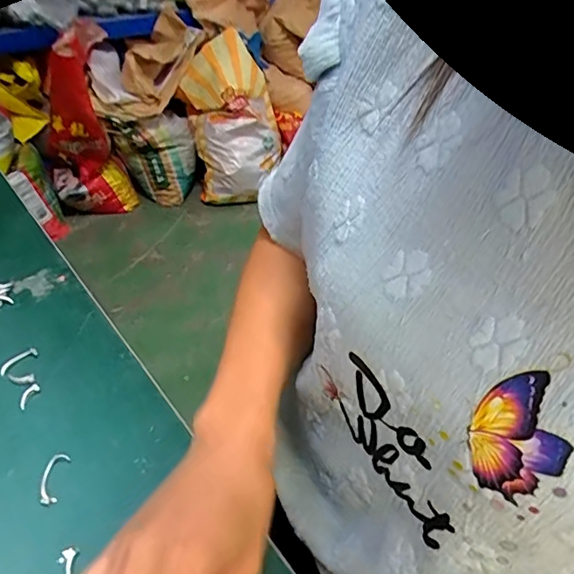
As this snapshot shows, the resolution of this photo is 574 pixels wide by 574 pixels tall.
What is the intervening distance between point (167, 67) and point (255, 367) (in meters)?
1.71

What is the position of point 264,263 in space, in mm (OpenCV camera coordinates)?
(-18, -19, 397)

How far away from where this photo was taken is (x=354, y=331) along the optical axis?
0.24 meters

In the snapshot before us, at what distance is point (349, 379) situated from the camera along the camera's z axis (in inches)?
10.32

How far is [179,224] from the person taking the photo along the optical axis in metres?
1.83

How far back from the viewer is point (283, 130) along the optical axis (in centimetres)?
186.9

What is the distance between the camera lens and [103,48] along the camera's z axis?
65.34 inches

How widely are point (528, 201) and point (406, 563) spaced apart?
20.6cm

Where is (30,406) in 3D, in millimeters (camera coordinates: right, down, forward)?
(-186, 87, 359)

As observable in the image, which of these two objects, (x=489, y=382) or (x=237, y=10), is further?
(x=237, y=10)

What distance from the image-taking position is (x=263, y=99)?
182.0 cm

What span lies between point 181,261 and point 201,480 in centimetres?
147.6

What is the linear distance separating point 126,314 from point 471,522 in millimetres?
1332

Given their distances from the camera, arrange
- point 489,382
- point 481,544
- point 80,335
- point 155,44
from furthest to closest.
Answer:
point 155,44 > point 80,335 > point 481,544 > point 489,382

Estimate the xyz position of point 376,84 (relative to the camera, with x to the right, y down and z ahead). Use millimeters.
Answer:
(45, -103, 250)

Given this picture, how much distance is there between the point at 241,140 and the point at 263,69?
0.27m

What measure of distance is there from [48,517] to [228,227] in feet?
5.02

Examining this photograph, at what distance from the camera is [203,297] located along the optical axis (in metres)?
1.52

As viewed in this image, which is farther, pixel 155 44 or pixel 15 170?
pixel 155 44

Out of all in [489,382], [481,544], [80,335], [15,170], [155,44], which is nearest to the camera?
[489,382]

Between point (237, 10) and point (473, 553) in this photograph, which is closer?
point (473, 553)

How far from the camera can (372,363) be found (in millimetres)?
238

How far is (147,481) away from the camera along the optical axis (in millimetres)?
322
